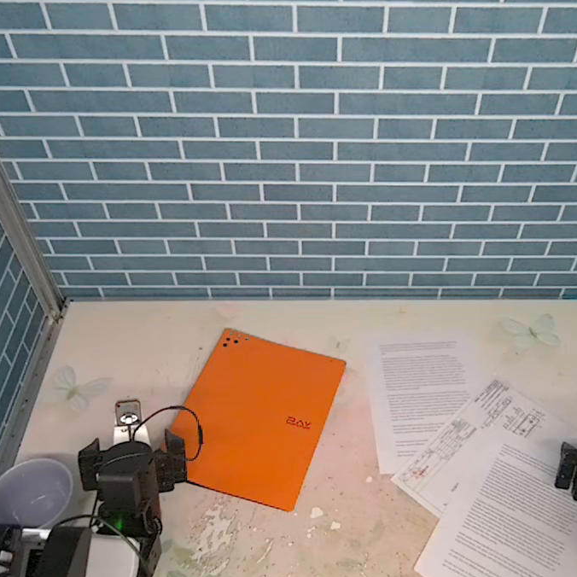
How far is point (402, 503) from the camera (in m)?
0.966
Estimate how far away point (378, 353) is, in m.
1.165
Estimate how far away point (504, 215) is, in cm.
113.0
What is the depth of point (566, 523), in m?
0.946
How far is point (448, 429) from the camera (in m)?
1.054
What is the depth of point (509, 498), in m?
0.972
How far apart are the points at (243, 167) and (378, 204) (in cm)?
24.3
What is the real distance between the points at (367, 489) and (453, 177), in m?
0.540
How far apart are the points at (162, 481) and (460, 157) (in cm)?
69.5
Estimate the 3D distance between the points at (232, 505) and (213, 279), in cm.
48.6
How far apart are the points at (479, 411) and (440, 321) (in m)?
0.225
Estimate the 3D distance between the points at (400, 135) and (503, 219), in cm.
25.9
